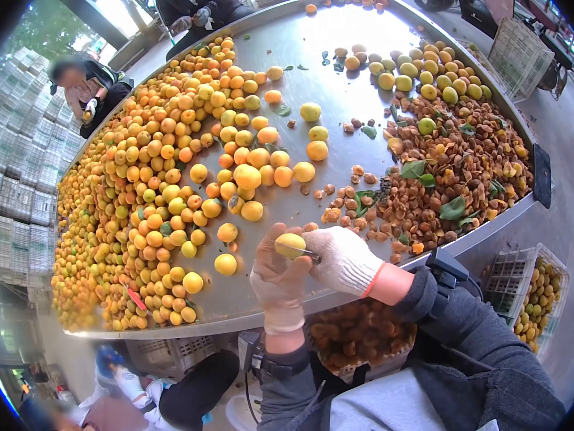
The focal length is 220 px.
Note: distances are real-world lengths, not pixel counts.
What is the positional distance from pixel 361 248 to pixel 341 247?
34 millimetres

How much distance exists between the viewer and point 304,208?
460 millimetres

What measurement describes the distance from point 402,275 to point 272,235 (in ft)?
0.593

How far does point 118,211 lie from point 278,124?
0.570 meters

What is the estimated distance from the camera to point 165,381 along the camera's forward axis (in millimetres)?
627

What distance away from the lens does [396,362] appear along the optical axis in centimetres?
44.1

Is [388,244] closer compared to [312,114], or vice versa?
[388,244]

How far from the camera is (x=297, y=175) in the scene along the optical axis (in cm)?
43.8

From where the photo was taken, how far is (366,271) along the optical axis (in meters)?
0.252

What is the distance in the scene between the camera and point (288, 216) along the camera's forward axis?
46.8 centimetres

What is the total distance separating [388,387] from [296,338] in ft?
0.555

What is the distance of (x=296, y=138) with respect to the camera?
510 mm

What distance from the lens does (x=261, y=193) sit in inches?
20.09

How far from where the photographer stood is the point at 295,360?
271mm

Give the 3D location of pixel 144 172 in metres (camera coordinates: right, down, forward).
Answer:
(-0.429, -0.130, 0.554)

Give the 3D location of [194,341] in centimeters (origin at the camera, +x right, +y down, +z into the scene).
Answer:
(-40.3, 54.2, 78.0)

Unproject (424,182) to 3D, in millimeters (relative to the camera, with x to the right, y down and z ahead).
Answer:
(271, -67, 373)

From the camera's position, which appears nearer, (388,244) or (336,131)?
(388,244)

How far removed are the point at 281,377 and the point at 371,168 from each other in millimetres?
428

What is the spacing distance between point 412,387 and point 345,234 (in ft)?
0.833
